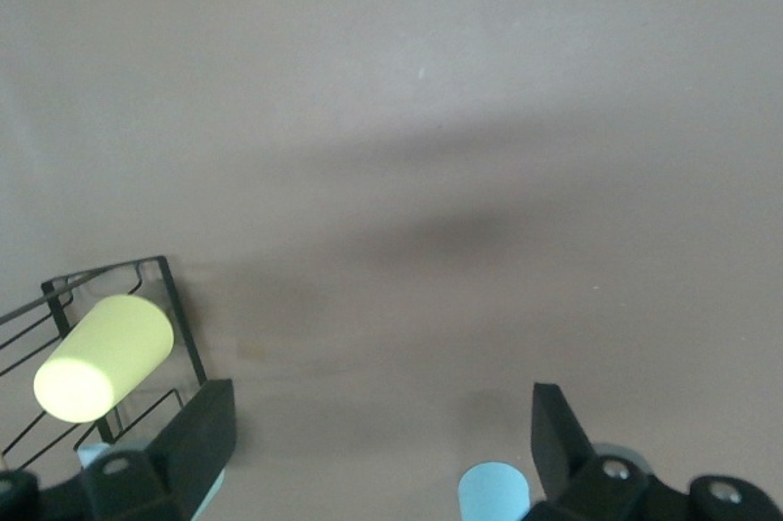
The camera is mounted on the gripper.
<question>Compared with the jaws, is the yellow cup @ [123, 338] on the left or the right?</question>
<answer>Left, that's it.</answer>
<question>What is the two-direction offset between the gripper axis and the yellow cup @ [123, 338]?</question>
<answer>You'd move 222 millimetres left and 69 millimetres down.</answer>
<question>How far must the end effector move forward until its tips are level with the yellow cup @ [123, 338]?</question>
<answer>228 millimetres forward.</answer>
